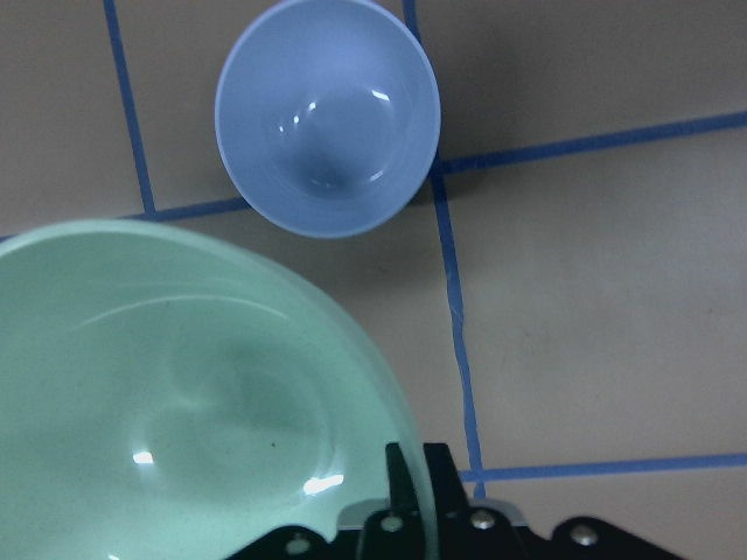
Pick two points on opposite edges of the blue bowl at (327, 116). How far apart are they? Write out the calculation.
True span ≈ 14.2 cm
Edge pixels: (215, 119), (440, 119)
Apparent span = 440 − 215 = 225 px
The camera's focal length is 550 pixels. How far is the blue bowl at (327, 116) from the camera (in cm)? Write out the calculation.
Distance = focal length × true span / apparent span = 550 × 14.2 / 225 = 34.7 cm
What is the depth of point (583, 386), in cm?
40.0
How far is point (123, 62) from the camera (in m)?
0.43
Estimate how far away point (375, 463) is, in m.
0.17
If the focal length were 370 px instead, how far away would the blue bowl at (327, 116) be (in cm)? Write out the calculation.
Distance = focal length × true span / apparent span = 370 × 14.2 / 225 = 23.4 cm
